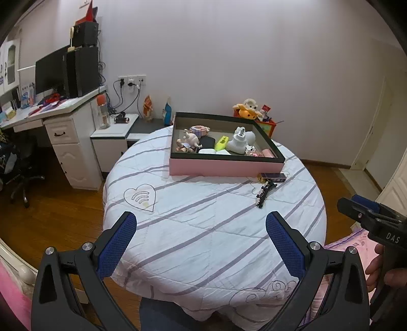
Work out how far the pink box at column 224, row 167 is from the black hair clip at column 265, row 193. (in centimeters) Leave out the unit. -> 11.2
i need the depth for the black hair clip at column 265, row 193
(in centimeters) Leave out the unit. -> 32.4
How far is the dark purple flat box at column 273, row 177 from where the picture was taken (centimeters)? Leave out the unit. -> 36.3
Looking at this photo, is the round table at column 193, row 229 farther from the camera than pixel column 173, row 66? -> no
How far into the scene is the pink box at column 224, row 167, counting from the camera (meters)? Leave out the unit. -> 0.347
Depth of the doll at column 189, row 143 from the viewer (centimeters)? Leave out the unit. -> 40.2
